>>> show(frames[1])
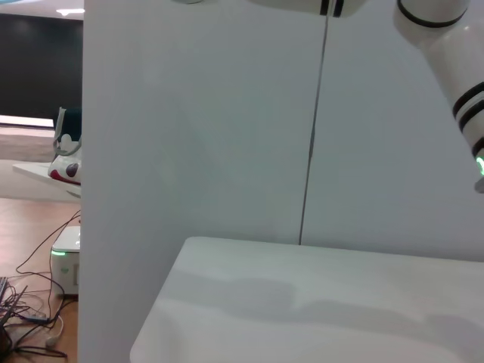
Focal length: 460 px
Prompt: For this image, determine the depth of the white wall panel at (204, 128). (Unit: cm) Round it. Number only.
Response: 69

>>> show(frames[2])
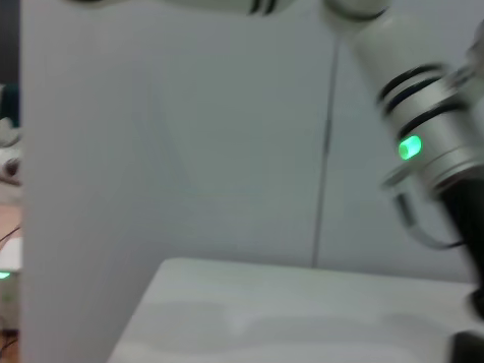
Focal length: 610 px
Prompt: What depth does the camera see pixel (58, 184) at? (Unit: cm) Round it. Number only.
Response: 78

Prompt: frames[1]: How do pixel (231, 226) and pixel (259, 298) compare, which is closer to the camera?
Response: pixel (259, 298)

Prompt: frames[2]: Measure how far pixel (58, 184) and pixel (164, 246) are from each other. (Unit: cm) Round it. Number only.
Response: 15

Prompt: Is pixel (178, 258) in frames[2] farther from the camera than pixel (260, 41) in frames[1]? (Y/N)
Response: Y

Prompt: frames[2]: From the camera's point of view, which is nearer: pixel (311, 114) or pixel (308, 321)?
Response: pixel (308, 321)

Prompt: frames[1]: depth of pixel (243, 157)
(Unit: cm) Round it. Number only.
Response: 70

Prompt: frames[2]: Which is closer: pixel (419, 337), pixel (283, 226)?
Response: pixel (419, 337)

